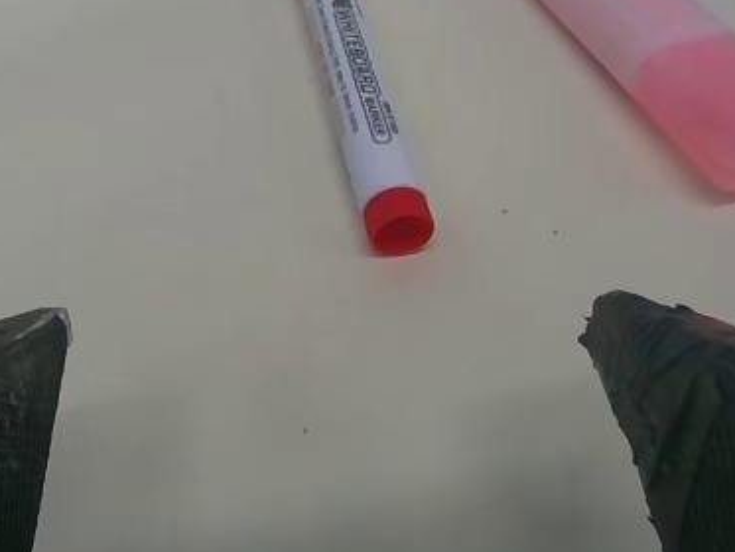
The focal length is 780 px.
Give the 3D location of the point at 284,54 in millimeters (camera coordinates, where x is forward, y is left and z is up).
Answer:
(194, 21, 56)

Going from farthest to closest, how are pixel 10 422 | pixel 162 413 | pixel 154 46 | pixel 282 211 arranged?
pixel 154 46 > pixel 282 211 > pixel 162 413 > pixel 10 422

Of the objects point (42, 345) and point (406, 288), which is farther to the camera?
point (406, 288)

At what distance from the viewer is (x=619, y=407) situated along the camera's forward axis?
0.097 meters

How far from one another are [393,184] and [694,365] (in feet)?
0.263

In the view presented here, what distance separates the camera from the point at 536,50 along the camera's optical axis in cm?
19.9

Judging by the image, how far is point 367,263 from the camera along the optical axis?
15.4 centimetres

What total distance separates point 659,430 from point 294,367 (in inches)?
2.59

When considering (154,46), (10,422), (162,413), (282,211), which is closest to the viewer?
(10,422)

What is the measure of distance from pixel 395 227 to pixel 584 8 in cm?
8.4

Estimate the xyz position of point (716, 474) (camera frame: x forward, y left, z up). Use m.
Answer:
(0.079, -0.033, -0.019)

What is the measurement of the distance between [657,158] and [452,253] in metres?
0.054

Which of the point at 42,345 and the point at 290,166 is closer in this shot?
the point at 42,345

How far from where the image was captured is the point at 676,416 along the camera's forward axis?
86 mm

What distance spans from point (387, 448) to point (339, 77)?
0.277ft

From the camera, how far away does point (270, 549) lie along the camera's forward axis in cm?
11.6

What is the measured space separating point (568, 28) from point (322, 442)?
132 mm

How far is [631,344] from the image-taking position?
9.5cm

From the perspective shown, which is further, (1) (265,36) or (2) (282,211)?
(1) (265,36)

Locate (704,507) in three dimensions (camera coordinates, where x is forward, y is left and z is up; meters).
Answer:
(0.081, -0.033, -0.023)

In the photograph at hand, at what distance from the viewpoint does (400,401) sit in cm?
13.3

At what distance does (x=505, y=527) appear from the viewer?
11.5cm

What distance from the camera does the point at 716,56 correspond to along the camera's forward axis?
174 mm
